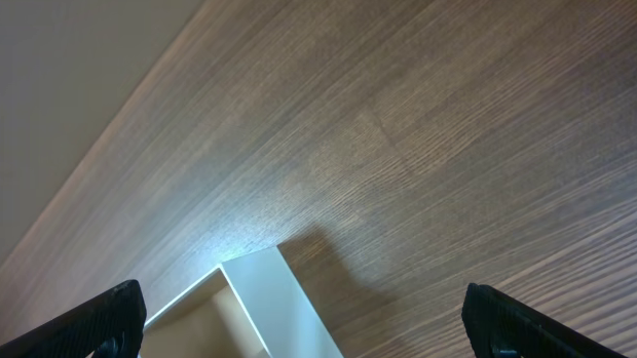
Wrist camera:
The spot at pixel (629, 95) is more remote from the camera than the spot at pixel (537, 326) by 8.2 in.
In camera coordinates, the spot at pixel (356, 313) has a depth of 14.7 in.
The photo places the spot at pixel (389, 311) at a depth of 14.0 in.
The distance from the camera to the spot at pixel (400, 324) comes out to 13.8 in.
